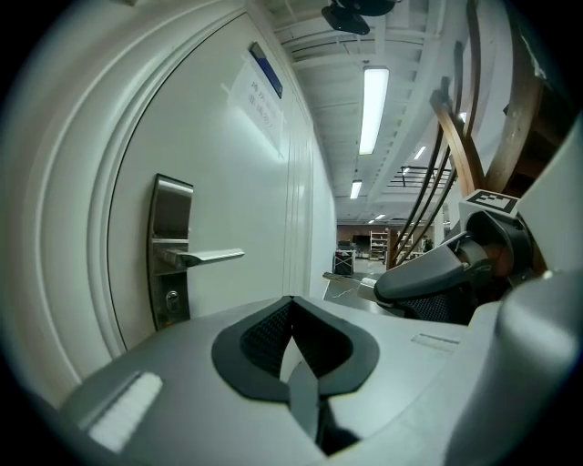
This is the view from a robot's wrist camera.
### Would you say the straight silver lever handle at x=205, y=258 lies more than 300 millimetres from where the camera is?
Nope

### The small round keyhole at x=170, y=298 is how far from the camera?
169 millimetres

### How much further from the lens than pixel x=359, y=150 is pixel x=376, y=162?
678 millimetres

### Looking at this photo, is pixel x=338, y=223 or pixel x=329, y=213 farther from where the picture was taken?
Pixel x=338, y=223

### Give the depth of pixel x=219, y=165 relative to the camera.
269 millimetres

